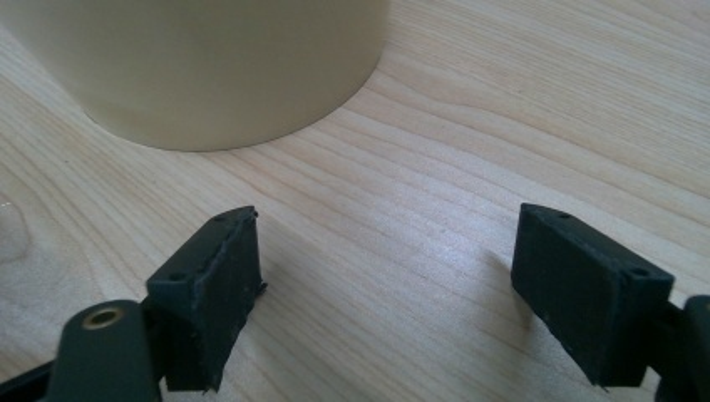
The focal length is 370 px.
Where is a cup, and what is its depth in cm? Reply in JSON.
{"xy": [205, 74], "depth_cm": 10.0}
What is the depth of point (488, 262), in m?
0.108
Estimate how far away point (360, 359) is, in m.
0.095
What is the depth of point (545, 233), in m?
0.079
